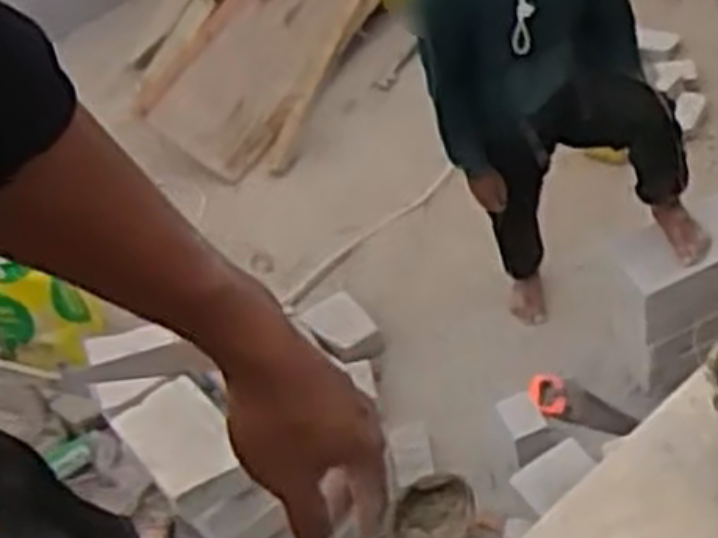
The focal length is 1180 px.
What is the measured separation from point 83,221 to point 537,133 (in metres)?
2.500

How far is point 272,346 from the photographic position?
57.4cm

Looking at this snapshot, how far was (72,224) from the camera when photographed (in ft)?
1.623

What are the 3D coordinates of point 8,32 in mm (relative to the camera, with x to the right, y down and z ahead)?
(-127, -86, 474)

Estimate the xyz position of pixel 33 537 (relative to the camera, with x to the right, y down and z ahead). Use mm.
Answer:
(-151, 127, 576)

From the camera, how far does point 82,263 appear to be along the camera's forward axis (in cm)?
51.8

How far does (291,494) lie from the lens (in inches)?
23.87

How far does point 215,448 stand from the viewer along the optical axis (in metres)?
2.842

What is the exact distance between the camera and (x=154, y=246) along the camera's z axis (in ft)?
1.681

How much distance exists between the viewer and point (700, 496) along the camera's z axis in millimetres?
1472

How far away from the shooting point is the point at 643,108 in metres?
2.748

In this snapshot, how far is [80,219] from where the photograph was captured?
1.619 ft

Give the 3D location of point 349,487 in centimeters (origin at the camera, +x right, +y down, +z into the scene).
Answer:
(-0.5, 12.4, 67.0)
